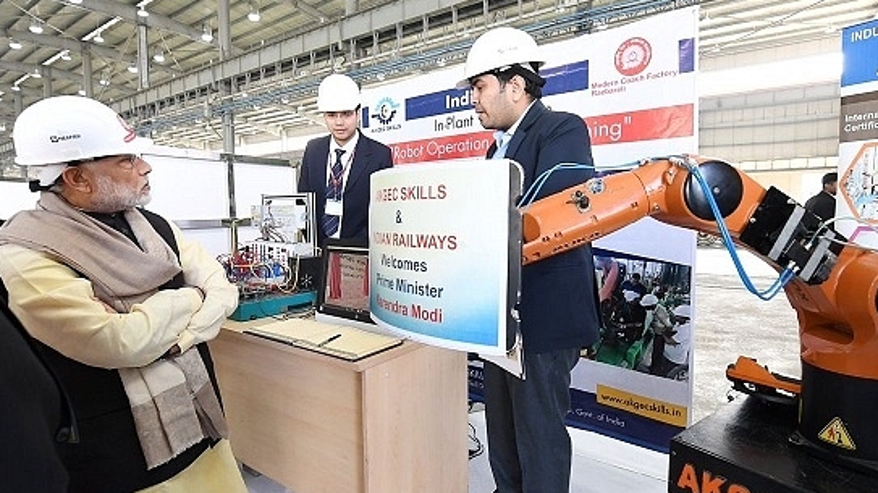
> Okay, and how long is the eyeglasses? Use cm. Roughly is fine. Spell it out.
Seventeen centimetres.
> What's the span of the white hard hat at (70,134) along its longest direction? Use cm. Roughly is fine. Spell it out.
Thirty centimetres.
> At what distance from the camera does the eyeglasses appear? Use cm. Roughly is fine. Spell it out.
One hundred forty-four centimetres.
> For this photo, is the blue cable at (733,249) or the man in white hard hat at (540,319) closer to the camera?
The blue cable.
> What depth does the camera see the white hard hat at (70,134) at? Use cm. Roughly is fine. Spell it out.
One hundred thirty-six centimetres.
